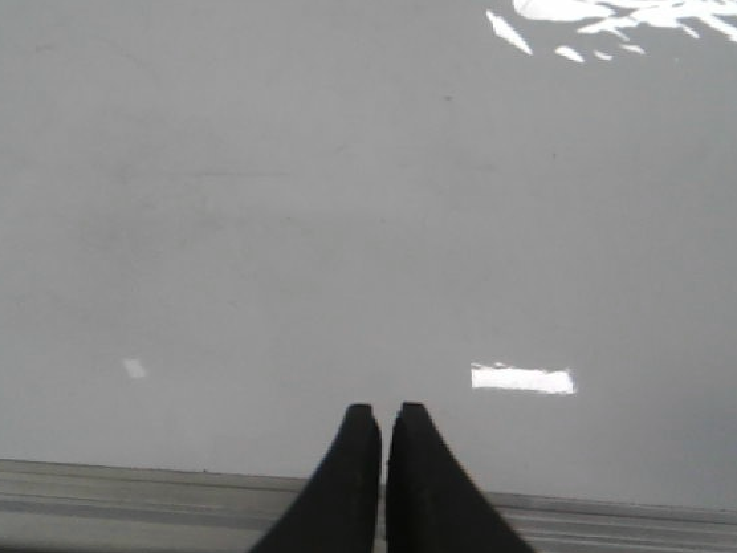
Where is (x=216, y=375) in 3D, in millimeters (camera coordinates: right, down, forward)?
(-36, 23, 156)

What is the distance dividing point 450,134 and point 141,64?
0.082m

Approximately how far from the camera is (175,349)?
159 millimetres

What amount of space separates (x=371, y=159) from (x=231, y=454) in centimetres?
7.8

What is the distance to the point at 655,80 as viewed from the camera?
0.522 feet

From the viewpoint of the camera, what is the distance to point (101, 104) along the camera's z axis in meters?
0.170

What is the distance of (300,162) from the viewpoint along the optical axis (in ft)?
0.533

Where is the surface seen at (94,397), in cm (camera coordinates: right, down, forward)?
(-6.5, 2.9, 16.0)

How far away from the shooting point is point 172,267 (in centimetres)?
16.2

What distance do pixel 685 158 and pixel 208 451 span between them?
0.133 meters

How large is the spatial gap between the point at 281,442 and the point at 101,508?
4.5cm

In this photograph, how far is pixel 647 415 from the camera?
0.149m

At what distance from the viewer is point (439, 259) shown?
15.7 centimetres

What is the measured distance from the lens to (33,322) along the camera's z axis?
6.52 inches

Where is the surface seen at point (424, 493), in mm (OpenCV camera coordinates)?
(7, 28, 84)

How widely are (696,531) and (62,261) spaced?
0.160 metres

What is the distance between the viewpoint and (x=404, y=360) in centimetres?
15.3
